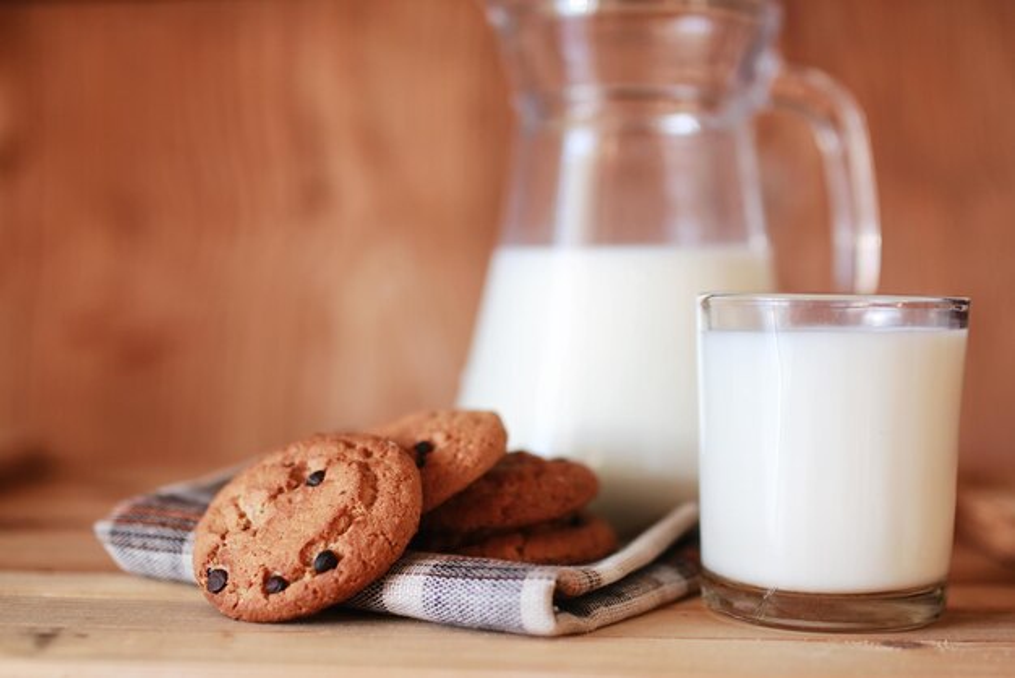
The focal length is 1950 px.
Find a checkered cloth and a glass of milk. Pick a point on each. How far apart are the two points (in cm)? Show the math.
Checkered cloth: at (441, 576), depth ~ 53.8 cm
Glass of milk: at (829, 456), depth ~ 53.7 cm
Gap in the image plane ~ 11.2 cm
Depth gap = 53.8 - 53.7 = 0.1 cm
Total distance = sqrt(gap in the image plane**2 + depth gap**2) = sqrt(11.2**2 + 0.1**2) = 11.2 cm
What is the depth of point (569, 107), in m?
0.702
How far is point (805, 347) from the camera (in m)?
0.534
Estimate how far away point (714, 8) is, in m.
0.683
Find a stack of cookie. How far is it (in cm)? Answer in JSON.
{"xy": [381, 508], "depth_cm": 53.8}
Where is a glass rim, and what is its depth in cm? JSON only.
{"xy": [834, 302], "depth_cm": 53.3}
